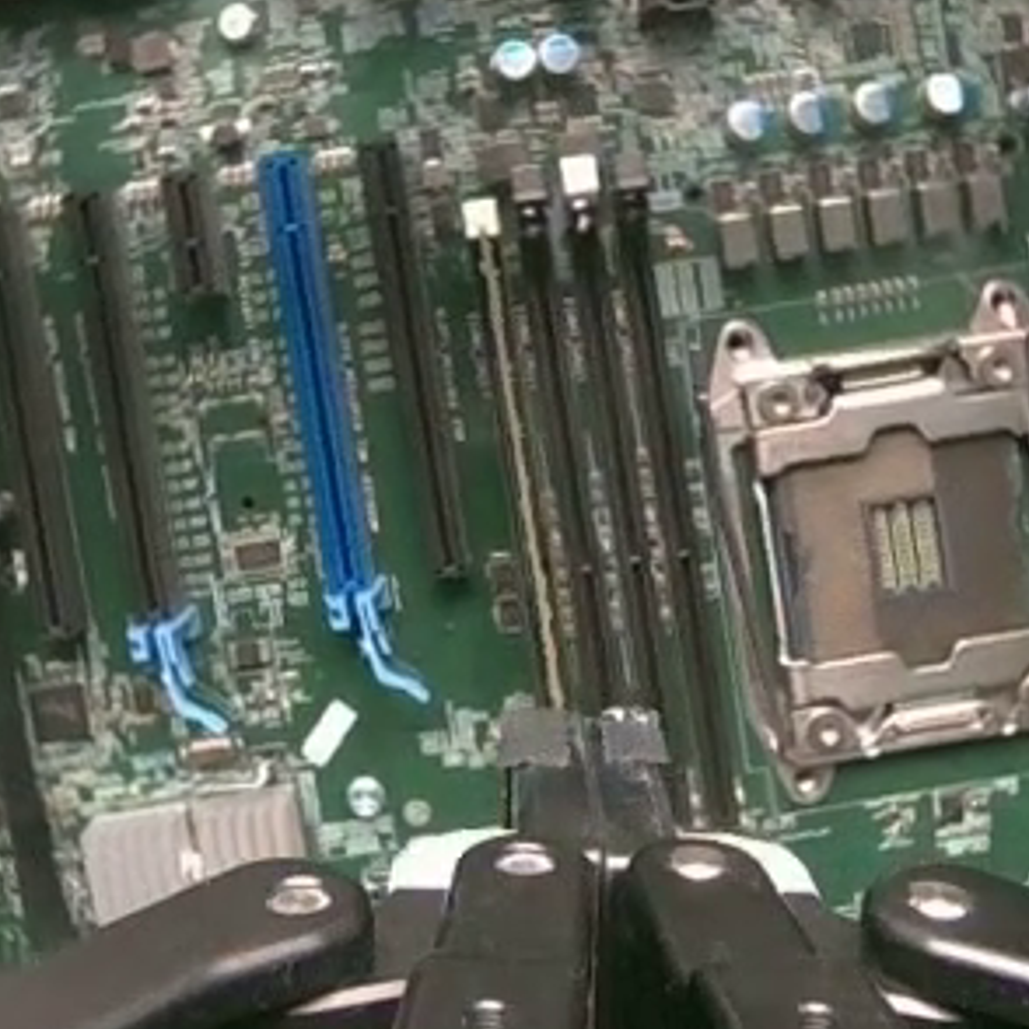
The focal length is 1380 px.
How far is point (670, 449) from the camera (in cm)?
28.5
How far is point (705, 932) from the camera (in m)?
0.096
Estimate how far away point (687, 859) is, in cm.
11.2
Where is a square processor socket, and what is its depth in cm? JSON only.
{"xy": [897, 488], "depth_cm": 28.8}
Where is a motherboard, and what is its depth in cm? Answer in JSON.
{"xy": [736, 313], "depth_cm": 29.0}
